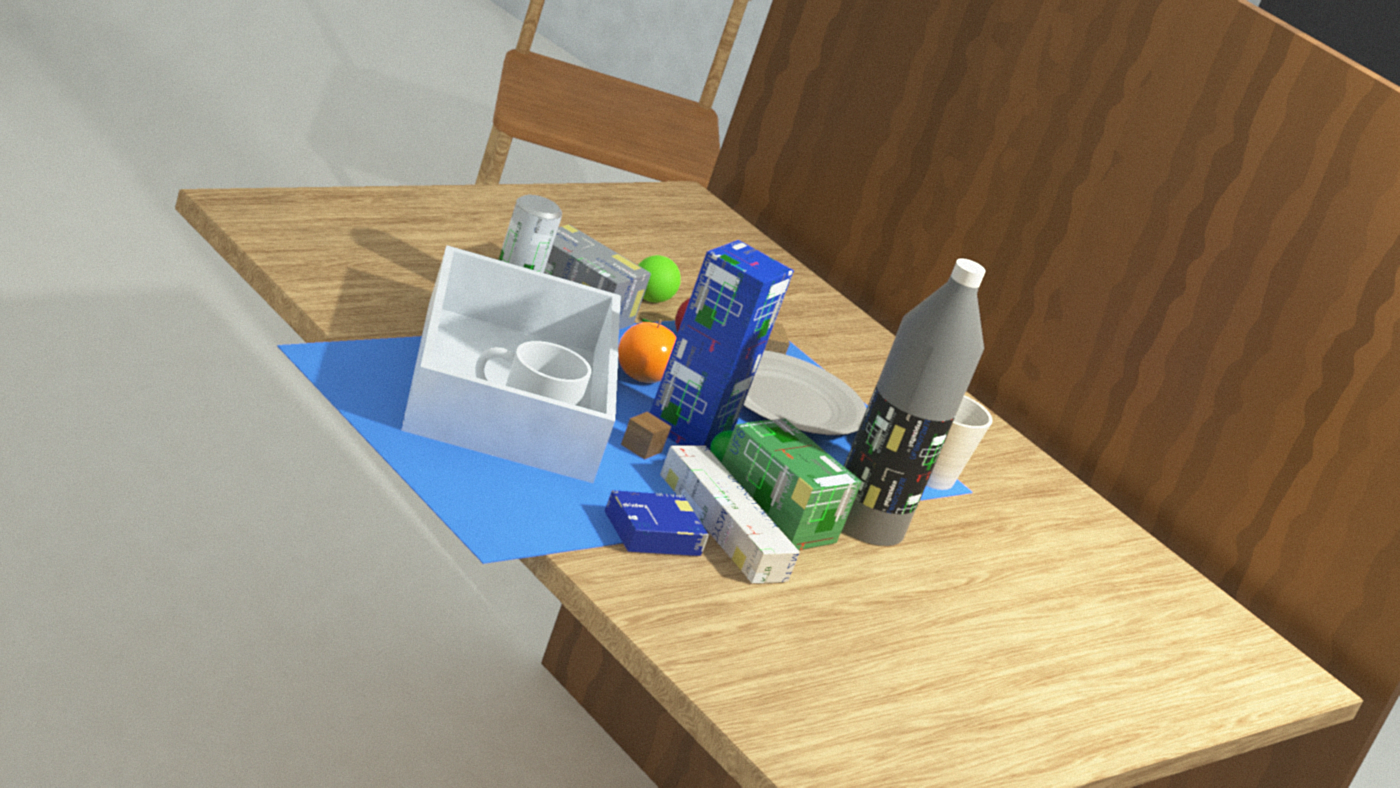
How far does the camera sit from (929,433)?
2.366 metres

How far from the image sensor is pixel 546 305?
257.6 centimetres

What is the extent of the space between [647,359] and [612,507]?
30.0cm

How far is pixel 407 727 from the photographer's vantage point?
10.906 feet

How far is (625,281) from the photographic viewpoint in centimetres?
263.4

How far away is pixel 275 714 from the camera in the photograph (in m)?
3.254

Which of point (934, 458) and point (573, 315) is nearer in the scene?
point (934, 458)

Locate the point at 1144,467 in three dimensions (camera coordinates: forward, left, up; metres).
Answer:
(2.704, -0.519, -0.086)

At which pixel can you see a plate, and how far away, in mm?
(804,396), 2675 mm

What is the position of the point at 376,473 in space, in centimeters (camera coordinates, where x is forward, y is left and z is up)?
(391.4, 54.6, -13.4)

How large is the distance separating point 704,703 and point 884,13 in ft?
3.910

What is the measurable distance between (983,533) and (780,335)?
38.6 centimetres

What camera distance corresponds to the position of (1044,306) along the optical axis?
2.796 meters

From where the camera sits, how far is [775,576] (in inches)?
89.86

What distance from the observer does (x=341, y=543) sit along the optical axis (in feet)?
12.109

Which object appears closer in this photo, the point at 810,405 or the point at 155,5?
the point at 810,405

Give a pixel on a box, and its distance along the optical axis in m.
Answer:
(656,523), 2.261 m

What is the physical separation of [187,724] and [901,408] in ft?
4.252
